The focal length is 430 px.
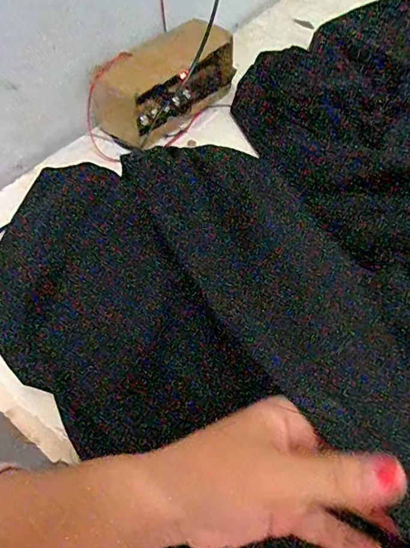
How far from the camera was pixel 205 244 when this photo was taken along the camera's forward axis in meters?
0.397

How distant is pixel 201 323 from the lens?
0.394 meters

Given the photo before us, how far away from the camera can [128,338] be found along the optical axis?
1.232ft

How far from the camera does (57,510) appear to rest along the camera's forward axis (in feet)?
0.792

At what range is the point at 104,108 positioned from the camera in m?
0.500

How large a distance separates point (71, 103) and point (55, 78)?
0.143 feet

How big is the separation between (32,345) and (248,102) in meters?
0.390

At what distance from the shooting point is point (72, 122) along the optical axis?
21.11 inches

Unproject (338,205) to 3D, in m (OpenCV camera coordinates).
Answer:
(0.129, -0.066, 0.418)

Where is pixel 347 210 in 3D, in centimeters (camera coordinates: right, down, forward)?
(13.7, -6.1, 41.7)

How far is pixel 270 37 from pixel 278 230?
0.431 m

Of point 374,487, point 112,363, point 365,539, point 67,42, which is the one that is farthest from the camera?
point 67,42

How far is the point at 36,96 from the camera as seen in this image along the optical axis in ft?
1.540

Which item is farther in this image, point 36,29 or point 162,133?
point 162,133

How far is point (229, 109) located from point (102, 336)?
354mm

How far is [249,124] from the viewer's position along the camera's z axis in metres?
0.539

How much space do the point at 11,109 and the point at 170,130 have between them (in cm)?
18.2

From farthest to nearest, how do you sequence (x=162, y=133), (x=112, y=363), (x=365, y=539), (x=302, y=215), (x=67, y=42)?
(x=162, y=133)
(x=67, y=42)
(x=302, y=215)
(x=112, y=363)
(x=365, y=539)

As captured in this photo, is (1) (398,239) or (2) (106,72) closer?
(1) (398,239)

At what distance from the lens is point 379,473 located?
183 mm

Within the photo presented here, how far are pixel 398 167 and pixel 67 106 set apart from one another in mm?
379

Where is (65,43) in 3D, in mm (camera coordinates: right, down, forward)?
(-148, -243, 459)
